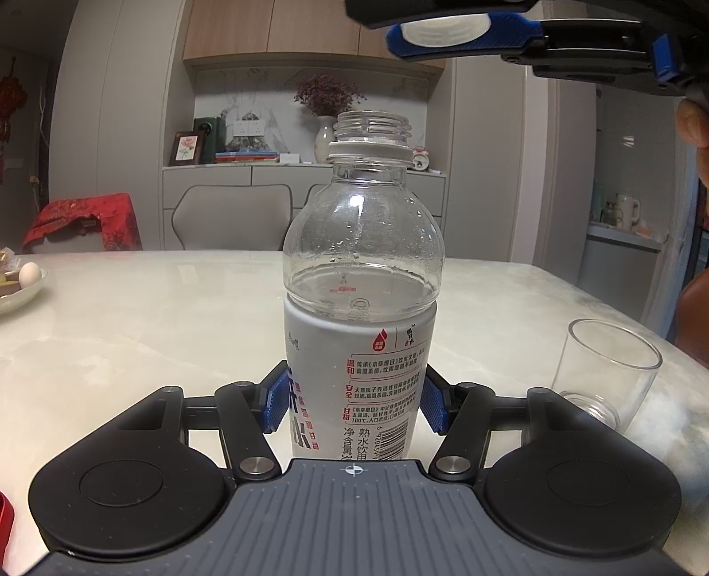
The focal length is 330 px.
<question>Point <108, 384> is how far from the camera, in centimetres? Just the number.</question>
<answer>22</answer>
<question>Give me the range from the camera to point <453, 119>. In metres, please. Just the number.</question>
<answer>1.31</answer>
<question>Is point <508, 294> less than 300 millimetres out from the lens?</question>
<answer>No.</answer>
